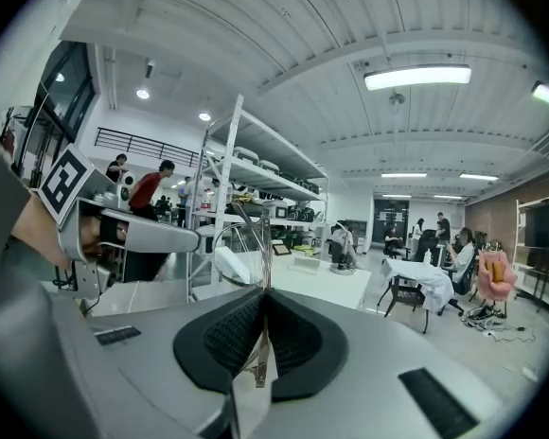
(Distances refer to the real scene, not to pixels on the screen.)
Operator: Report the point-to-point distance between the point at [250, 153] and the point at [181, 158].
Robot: Around 5.58 m
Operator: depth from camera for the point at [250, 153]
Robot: Around 1.29 m
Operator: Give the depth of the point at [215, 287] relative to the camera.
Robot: Around 0.94 m
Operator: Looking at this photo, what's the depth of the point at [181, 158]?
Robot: Around 5.02 m
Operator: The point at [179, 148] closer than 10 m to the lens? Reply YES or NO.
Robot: YES
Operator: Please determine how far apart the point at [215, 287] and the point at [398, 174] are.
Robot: Around 4.38 m
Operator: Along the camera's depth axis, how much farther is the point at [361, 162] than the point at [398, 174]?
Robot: Around 0.68 m
